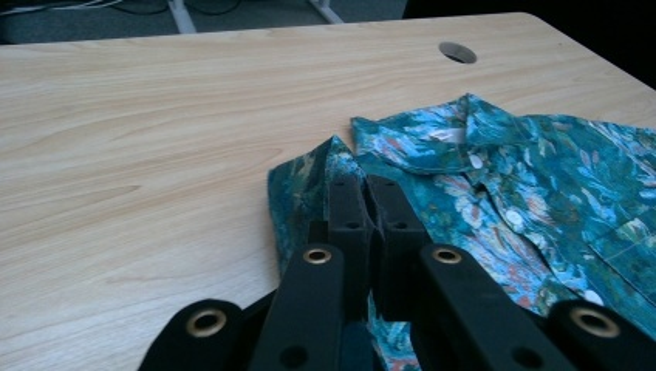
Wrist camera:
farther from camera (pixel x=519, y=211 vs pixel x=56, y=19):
pixel x=56, y=19
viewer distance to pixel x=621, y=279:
23 cm
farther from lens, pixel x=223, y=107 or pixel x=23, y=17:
pixel x=23, y=17
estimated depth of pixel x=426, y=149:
27 cm
